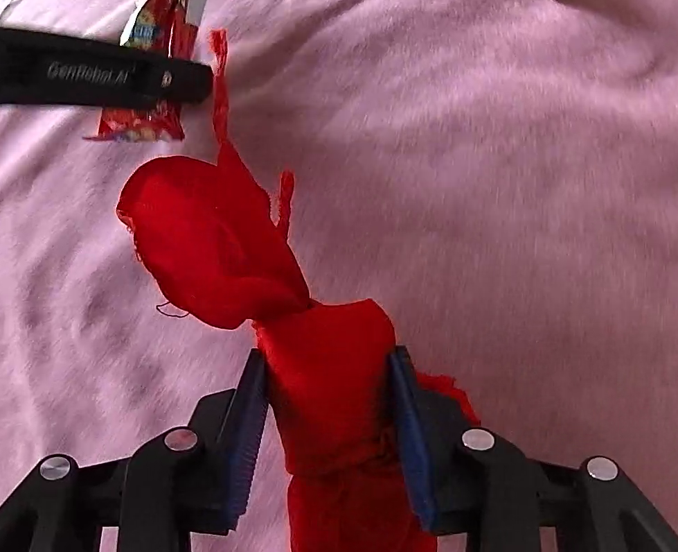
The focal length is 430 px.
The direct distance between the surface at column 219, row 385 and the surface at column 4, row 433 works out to 170 mm.
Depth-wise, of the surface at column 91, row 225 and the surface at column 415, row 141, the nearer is the surface at column 415, row 141.
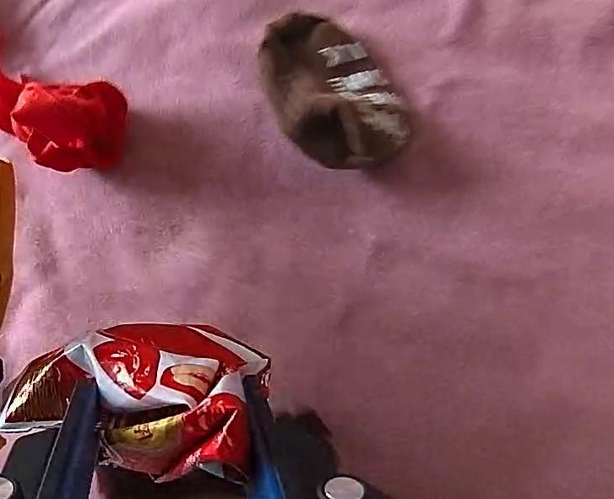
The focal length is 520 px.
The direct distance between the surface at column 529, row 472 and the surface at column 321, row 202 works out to 151 mm.
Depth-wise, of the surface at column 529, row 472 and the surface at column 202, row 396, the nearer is the surface at column 202, row 396.
